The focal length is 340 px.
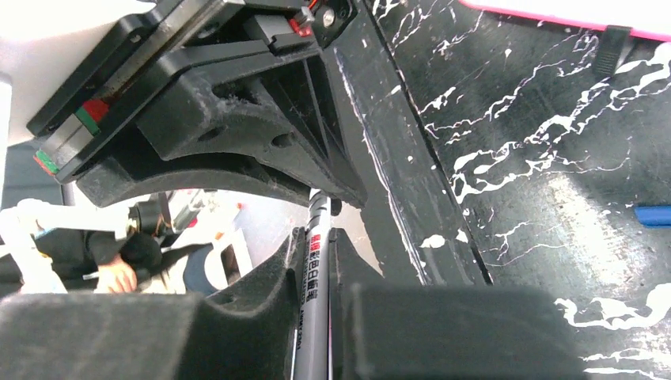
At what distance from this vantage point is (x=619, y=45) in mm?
203

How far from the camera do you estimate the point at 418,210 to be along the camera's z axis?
0.363 m

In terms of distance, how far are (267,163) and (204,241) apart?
75.2 centimetres

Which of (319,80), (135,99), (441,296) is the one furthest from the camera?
(319,80)

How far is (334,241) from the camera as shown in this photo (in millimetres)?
120

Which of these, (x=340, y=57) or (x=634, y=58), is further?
(x=340, y=57)

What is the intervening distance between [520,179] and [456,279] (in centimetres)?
11.5

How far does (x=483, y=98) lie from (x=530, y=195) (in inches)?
3.67

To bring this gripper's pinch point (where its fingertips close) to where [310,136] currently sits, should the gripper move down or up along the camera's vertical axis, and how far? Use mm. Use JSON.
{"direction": "up", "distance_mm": 42}

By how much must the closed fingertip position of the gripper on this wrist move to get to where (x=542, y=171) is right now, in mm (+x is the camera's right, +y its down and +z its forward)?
(172, -35, 122)

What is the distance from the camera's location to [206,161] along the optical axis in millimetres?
118

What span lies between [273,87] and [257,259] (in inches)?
21.30

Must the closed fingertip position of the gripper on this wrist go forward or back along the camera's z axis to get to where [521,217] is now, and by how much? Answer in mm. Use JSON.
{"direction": "forward", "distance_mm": 137}

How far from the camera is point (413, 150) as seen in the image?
0.361 meters

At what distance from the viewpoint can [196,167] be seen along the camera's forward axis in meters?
0.113

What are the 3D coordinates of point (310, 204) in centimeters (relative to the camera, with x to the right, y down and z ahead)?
(-1.2, 0.5, 15.7)

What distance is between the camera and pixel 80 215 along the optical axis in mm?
779

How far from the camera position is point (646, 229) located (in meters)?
0.227

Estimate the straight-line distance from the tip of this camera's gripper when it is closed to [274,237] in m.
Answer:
0.454

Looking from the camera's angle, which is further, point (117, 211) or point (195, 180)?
point (117, 211)

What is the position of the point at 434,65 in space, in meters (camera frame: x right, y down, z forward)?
(0.096, -0.125, 0.334)

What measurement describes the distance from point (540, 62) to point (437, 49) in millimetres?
96

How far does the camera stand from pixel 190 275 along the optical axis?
2.806 ft

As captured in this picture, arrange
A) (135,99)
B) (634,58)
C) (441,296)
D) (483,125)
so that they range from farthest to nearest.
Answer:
(483,125)
(634,58)
(135,99)
(441,296)

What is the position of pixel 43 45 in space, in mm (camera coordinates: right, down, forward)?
(-57, -29, 66)

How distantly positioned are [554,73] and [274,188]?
0.240m
